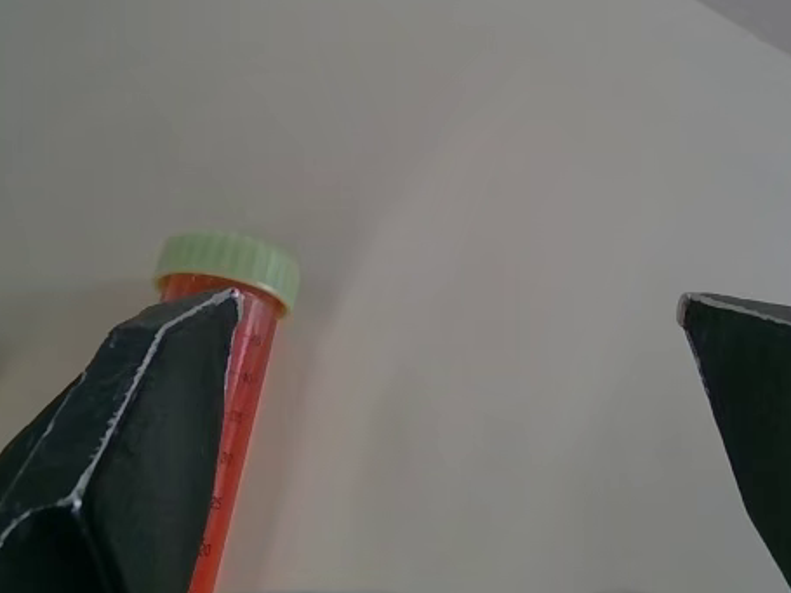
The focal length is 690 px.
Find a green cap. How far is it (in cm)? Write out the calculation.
Position in the image: (235, 258)
Edge pixels: (162, 249), (297, 279)
Apparent size = √((297 - 162)² + (279 - 249)²) = 138 px
Real size ≈ 3.4 cm
Distance from the camera = focal length × real size / apparent size = 690 × 3.4 / 138 = 17.0 cm
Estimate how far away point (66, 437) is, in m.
0.061
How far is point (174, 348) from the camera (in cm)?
7.5
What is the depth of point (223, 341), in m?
0.093
